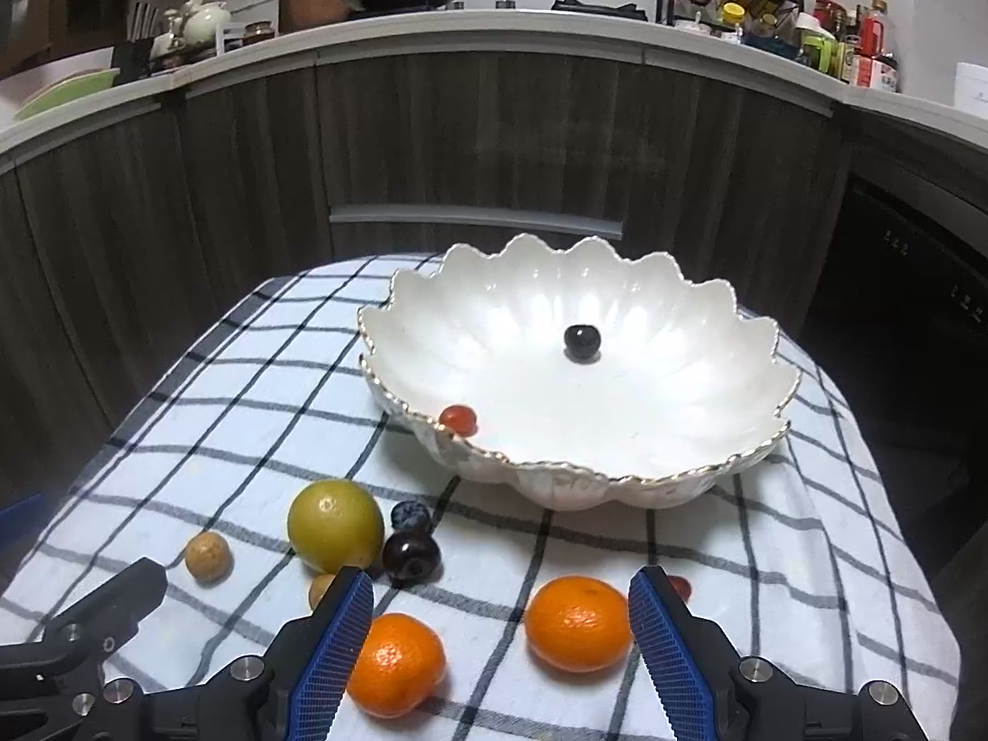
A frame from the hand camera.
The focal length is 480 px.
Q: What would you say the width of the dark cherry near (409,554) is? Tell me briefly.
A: Somewhere near 2.8cm.
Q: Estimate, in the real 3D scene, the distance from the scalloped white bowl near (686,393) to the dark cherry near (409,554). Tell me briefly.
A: It's about 22.6cm.
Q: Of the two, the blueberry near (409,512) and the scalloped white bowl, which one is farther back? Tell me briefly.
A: Farther: the scalloped white bowl
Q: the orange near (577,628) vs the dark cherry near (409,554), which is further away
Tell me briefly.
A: I'd go with the dark cherry.
